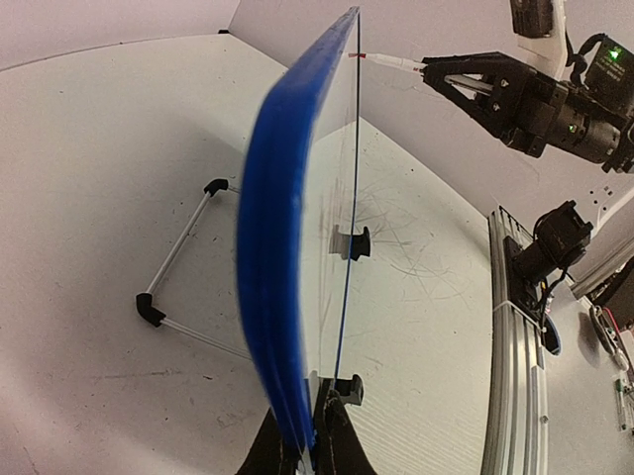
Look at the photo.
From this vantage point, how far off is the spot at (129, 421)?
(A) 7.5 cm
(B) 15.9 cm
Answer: B
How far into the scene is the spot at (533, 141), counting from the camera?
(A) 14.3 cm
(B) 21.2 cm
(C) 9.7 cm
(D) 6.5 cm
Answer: B
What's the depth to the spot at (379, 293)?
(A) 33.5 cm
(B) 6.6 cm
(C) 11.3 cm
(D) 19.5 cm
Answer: A
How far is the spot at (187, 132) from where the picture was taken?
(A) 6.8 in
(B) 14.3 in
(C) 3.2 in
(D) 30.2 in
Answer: B
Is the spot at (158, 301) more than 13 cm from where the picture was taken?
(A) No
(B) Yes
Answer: B
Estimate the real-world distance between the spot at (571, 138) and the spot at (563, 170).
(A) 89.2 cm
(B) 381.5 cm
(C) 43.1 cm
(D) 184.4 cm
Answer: C
